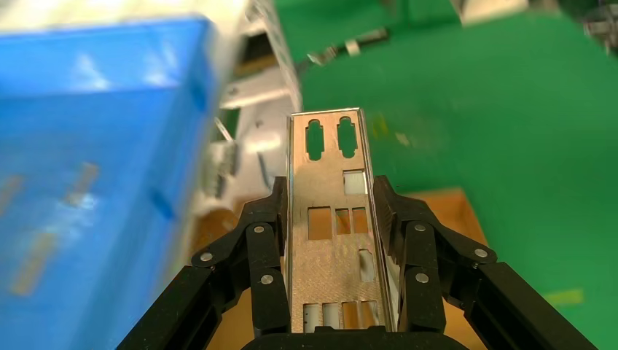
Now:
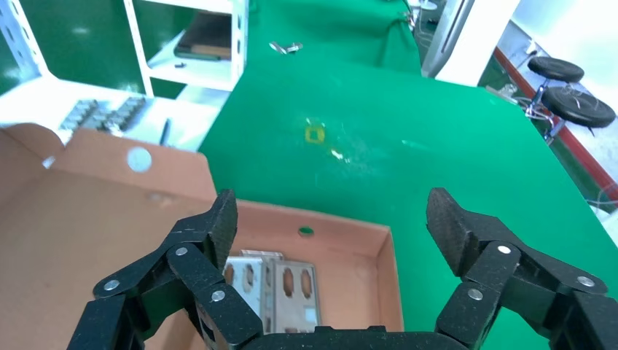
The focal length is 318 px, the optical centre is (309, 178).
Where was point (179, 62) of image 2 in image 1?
[231, 88]
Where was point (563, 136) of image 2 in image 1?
out of view
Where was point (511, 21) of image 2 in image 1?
out of view
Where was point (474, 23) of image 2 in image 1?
out of view
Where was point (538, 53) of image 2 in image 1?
out of view
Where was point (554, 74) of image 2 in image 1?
out of view
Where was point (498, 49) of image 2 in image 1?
out of view
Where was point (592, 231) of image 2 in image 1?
out of view
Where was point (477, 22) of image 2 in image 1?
out of view
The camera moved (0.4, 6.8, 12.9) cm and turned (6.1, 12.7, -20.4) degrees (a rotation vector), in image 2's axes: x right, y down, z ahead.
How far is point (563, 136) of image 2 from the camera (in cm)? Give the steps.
In image 1: out of view, so can't triangulate
Depth ≈ 222.0 cm
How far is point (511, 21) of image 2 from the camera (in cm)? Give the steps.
In image 1: out of view, so can't triangulate
Depth ≈ 297.7 cm
